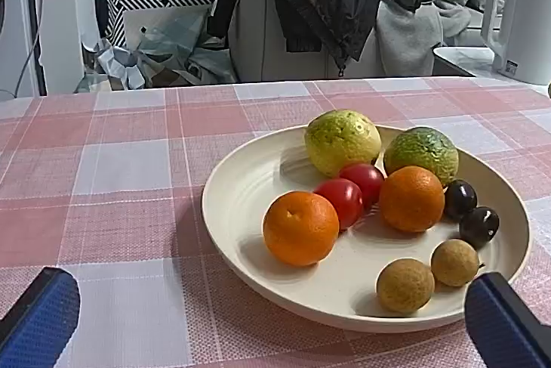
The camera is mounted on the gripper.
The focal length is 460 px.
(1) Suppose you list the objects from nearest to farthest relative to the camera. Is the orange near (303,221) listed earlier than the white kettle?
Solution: Yes.
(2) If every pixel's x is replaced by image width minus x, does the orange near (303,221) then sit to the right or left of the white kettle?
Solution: Right.
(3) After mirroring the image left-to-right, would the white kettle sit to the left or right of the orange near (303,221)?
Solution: Left.
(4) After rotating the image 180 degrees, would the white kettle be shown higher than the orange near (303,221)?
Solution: No.
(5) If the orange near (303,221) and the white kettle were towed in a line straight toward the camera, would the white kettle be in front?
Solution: No.
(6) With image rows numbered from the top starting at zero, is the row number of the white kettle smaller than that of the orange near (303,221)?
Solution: Yes.
